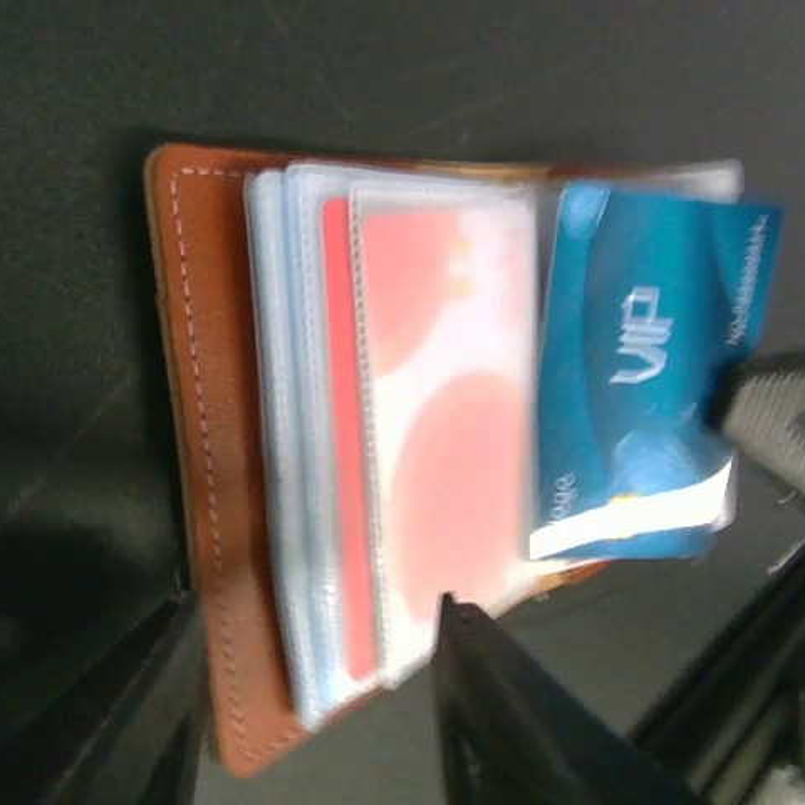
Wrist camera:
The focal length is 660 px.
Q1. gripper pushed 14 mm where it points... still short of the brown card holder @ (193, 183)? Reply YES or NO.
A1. YES.

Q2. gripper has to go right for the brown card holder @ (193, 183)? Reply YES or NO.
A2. NO.

